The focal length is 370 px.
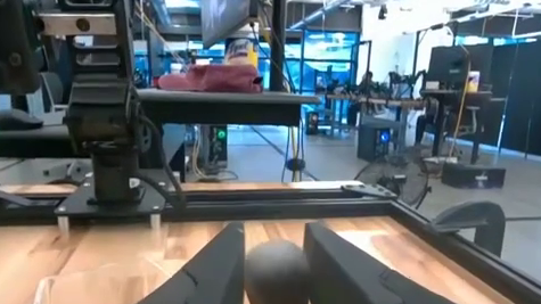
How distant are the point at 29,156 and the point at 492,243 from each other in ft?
2.693

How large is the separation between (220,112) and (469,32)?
5.114 meters

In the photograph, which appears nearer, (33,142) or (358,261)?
(358,261)

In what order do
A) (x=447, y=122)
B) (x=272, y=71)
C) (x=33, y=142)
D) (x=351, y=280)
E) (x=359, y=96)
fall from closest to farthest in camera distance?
1. (x=351, y=280)
2. (x=33, y=142)
3. (x=272, y=71)
4. (x=447, y=122)
5. (x=359, y=96)

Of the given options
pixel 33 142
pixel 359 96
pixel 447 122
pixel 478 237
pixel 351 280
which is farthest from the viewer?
pixel 359 96

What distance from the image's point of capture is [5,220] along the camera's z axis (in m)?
0.408

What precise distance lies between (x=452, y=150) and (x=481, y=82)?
77.4 centimetres

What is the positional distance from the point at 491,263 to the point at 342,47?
4.996 m

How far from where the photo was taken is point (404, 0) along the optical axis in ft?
15.984

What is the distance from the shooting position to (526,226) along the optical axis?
9.414 ft

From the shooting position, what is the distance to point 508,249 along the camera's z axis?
2436 millimetres

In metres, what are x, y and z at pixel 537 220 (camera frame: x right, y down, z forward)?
(2.067, 0.538, 2.984)

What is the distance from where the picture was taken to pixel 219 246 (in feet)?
0.272

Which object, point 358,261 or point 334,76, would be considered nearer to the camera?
point 358,261

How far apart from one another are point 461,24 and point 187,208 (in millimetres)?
5396

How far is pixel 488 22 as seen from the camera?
16.061 feet

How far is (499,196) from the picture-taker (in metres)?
3.544

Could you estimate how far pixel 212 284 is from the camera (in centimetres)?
6.5

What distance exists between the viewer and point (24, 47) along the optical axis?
163 mm

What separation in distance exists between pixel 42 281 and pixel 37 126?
22.76 inches

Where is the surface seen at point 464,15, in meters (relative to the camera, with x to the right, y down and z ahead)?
(2.353, -1.661, 4.787)

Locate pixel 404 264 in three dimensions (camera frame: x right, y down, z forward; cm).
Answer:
(13.2, 11.2, 36.8)

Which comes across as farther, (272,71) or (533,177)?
(533,177)
